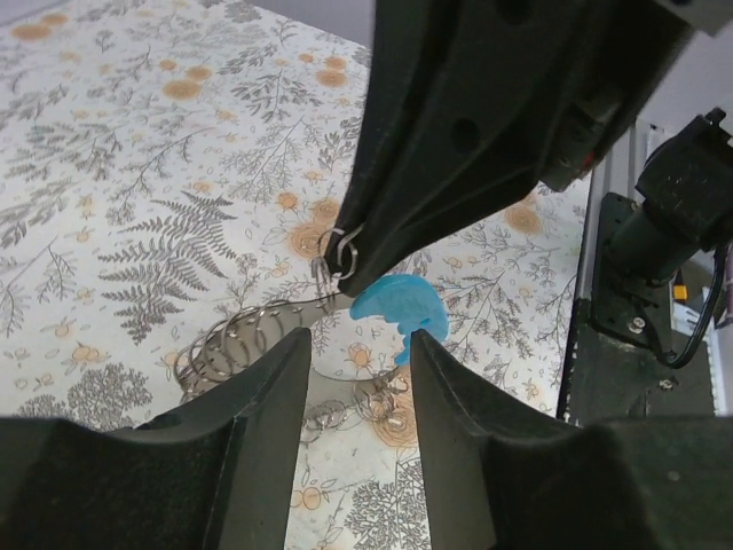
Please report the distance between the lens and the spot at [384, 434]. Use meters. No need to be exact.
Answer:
0.30
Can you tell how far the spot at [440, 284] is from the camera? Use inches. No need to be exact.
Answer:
15
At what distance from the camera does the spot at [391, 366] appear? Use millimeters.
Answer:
336
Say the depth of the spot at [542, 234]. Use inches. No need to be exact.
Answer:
18
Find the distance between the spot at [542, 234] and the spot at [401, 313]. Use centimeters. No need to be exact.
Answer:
31
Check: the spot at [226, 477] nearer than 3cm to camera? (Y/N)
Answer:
N
